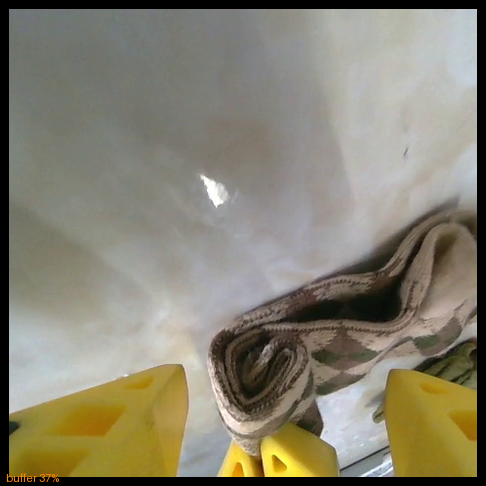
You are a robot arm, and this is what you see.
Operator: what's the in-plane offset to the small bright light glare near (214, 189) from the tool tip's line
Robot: Approximately 0.02 m to the left and 0.05 m up.
